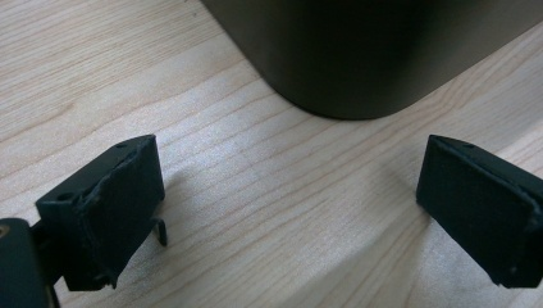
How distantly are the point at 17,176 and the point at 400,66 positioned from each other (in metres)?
0.131

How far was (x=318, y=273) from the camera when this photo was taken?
3.41 inches

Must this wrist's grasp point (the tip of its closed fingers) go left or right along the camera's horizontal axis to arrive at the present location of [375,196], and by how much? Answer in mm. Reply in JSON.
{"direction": "right", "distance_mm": 27}

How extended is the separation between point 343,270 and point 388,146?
0.048 metres

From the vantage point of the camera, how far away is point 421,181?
87 mm

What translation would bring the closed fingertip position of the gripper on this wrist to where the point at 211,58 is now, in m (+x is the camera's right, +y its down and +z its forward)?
(-0.036, -0.043, 0.008)

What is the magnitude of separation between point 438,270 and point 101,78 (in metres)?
0.143

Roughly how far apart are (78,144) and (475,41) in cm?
14.1

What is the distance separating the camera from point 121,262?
0.067m

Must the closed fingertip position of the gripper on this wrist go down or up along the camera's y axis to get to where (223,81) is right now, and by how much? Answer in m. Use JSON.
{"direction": "up", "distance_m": 0.032}

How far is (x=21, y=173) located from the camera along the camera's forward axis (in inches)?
3.83

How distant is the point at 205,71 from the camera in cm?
11.7

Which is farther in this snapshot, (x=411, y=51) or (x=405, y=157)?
(x=405, y=157)

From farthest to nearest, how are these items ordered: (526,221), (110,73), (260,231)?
1. (110,73)
2. (260,231)
3. (526,221)

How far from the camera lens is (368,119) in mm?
109

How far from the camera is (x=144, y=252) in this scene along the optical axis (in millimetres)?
88

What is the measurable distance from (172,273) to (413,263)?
7.6cm

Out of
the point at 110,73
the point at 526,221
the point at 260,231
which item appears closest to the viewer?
the point at 526,221

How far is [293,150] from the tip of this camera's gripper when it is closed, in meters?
0.009

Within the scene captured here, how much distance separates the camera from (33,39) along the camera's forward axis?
12.2cm

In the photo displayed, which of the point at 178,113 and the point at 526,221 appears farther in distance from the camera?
the point at 178,113

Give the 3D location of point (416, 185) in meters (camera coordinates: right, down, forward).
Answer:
(0.052, 0.011, 0.099)

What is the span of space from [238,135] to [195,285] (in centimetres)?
5.3

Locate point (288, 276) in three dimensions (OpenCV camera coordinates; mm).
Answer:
(5, 38, 86)

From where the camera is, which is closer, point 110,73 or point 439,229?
point 439,229

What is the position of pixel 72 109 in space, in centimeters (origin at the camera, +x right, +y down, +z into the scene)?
(-7.8, -1.7, 10.8)

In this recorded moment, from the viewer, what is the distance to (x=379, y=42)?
68 millimetres
